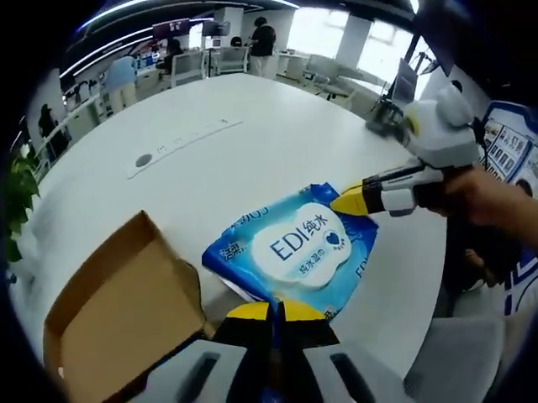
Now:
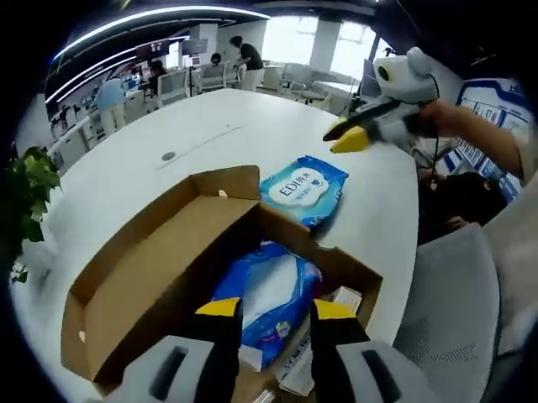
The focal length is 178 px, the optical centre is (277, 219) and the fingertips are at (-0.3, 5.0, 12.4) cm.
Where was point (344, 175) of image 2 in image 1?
[374, 231]
